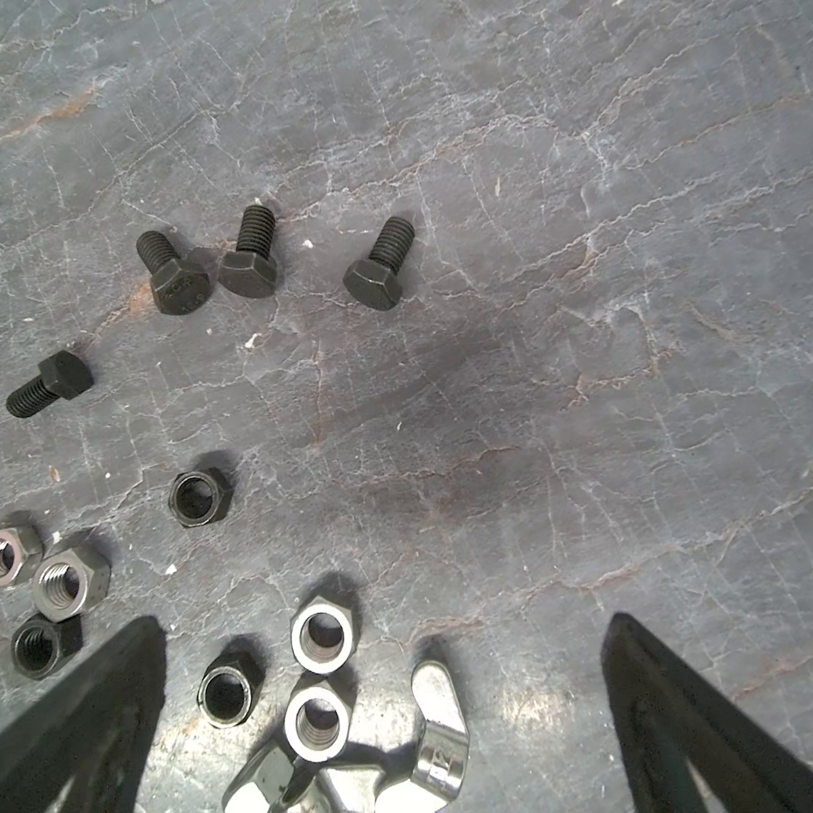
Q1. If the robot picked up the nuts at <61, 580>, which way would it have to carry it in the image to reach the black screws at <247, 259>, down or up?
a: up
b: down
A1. a

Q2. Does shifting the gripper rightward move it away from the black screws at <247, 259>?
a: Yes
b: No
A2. a

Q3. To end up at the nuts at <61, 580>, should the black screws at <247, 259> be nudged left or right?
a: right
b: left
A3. b

